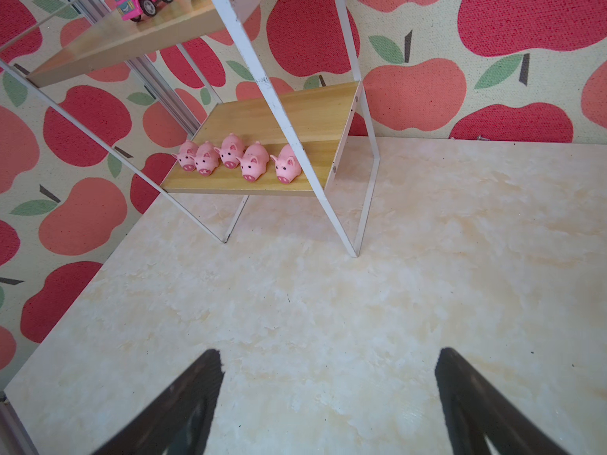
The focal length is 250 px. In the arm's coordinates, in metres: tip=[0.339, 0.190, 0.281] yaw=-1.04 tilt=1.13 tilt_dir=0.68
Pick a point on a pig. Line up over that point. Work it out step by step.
Pig: at (288, 166)
Going straight down, the gripper lands at: (397, 400)
Gap right in the picture ≈ -0.071 m
Gap up in the picture ≈ 0.205 m
Picture right, in the arm's axes = (cos(yaw), sin(yaw)) = (cos(-1.04), sin(-1.04)) = (0.506, -0.862)
Picture up, in the arm's axes = (-sin(yaw), cos(yaw)) = (0.862, 0.506)
Move = gap right × picture right + gap up × picture up = -0.071 × (0.506, -0.862) + 0.205 × (0.862, 0.506) = (0.141, 0.165) m
Target = tip + move = (0.339, 0.190) + (0.141, 0.165) = (0.480, 0.355) m
Distance to move = √(0.141² + 0.165²) = 0.217 m
Lined up already (within 0.02 m)? 0.217 ≥ 0.02, so no
